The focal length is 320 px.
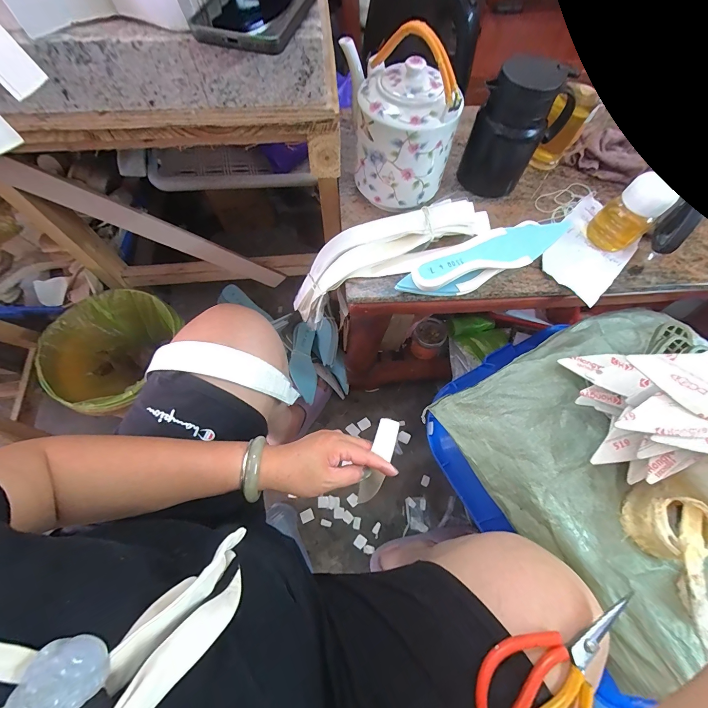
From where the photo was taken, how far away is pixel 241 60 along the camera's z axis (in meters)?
0.282

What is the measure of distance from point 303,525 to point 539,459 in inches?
22.68

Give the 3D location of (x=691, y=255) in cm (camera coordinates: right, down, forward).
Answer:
(58.4, -17.0, 55.4)

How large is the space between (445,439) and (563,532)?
0.271 meters

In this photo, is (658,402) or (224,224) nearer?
(658,402)

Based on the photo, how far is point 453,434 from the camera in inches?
20.98

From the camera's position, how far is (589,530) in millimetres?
440

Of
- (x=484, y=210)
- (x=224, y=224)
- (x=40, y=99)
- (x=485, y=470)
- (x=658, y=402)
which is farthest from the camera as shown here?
(x=224, y=224)

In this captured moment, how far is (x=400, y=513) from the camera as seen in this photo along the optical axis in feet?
2.643

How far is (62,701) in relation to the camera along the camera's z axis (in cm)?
13.8

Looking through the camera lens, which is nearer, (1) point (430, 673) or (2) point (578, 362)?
(1) point (430, 673)

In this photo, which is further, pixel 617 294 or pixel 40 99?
pixel 617 294

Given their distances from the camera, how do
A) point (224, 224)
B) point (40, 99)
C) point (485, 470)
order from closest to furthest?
point (40, 99) < point (485, 470) < point (224, 224)

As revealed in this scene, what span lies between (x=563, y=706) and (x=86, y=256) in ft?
3.536

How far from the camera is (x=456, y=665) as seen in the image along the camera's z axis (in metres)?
0.317

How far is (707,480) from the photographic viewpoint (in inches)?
15.72

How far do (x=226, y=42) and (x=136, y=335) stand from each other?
70.4 cm

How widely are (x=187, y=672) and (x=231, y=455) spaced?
19.5 centimetres

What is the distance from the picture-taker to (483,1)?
1.216 metres

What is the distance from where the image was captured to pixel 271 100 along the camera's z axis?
1.020 feet

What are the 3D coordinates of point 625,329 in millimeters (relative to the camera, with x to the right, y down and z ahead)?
(492, -45, 581)

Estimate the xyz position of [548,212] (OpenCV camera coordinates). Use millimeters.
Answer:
(360, -262, 594)

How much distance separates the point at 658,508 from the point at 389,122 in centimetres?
62.6
